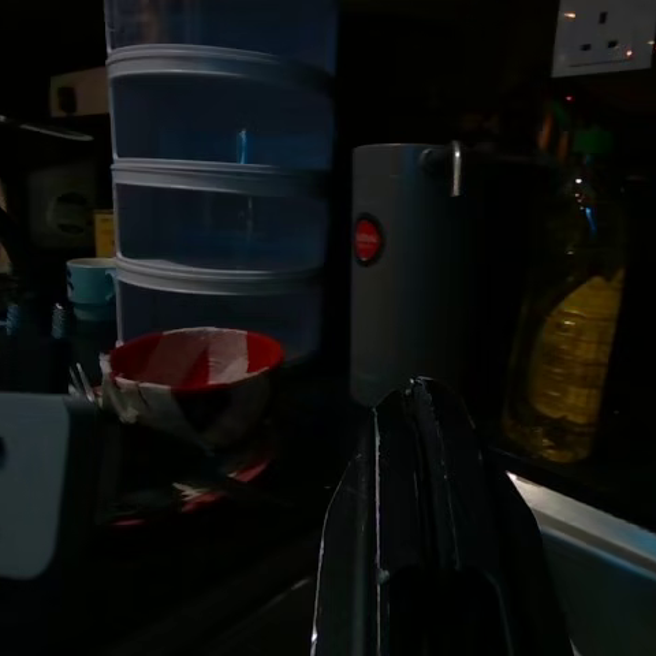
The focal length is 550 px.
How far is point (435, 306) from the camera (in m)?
0.474
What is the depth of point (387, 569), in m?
0.065
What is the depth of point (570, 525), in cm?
40.5
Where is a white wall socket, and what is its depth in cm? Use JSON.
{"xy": [603, 34], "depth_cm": 44.5}
